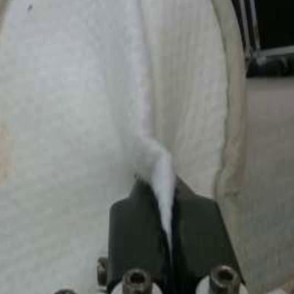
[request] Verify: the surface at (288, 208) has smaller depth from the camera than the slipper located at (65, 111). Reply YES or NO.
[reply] NO
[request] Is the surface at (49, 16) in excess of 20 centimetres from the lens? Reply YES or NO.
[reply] NO
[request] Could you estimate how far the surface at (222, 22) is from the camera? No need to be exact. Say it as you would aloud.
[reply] Sixteen centimetres
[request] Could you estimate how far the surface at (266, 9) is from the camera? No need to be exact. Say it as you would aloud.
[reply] Two hundred twenty-nine centimetres
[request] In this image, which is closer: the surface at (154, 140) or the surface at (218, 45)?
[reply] The surface at (154, 140)
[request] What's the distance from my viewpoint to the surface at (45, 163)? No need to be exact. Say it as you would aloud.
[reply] Fifteen centimetres
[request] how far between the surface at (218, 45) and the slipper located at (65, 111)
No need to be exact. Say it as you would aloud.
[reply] Seven centimetres
